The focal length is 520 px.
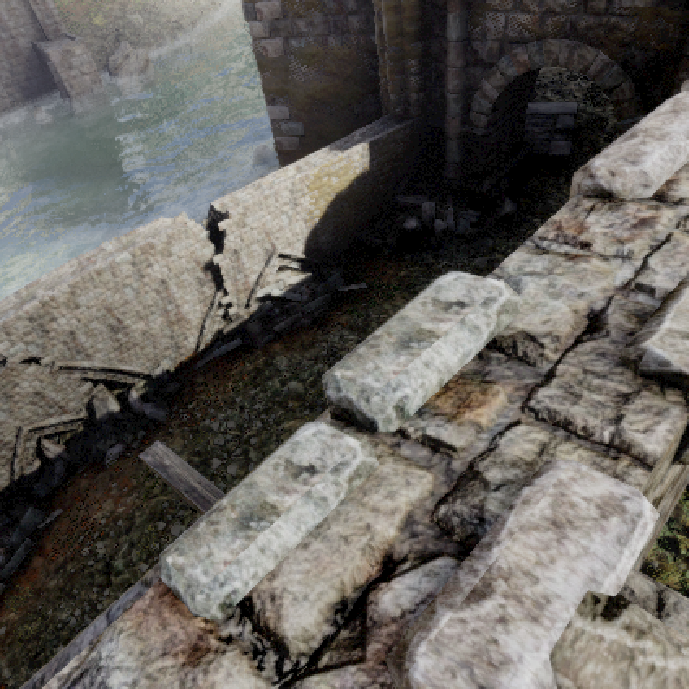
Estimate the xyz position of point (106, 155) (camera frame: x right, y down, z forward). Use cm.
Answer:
(-1271, -1005, 2792)

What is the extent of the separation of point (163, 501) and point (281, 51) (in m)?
11.6

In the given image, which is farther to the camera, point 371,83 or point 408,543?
point 371,83

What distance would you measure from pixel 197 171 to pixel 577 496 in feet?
86.3

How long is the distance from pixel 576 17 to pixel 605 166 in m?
9.69

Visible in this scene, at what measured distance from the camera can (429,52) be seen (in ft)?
38.4

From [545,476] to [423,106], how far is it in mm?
12812

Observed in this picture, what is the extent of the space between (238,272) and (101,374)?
3.51 metres

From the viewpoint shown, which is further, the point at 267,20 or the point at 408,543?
the point at 267,20

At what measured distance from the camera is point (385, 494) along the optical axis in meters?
1.26

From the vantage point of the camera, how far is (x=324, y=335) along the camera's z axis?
37.0 ft

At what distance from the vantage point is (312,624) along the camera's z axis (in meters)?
1.05

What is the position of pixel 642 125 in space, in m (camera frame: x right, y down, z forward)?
(1.23, -0.90, 2.19)

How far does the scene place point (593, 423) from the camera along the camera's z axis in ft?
4.28

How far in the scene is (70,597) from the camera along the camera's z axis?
27.2 ft

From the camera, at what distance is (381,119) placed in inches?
508

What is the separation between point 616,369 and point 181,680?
1.28 meters

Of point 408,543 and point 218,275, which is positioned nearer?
point 408,543

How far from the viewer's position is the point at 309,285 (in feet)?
39.4

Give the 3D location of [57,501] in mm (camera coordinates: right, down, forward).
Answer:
(-5531, 3035, 9859)

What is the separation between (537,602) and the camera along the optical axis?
3.08ft

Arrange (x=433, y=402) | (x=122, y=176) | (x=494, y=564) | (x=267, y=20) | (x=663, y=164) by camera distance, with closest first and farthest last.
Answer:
(x=494, y=564) → (x=433, y=402) → (x=663, y=164) → (x=267, y=20) → (x=122, y=176)

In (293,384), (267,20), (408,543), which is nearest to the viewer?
(408,543)
